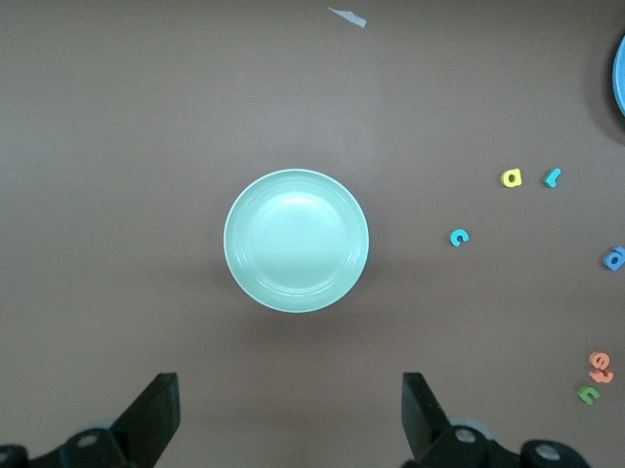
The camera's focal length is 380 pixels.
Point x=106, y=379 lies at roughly 0.56 metres from the camera.
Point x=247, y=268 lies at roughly 0.53 metres from the camera.
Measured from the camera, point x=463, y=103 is 0.52 metres away.
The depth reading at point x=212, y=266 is 0.54 metres.
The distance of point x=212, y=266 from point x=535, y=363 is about 0.50 metres.
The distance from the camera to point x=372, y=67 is 0.52 metres.
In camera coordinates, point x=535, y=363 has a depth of 0.57 metres.
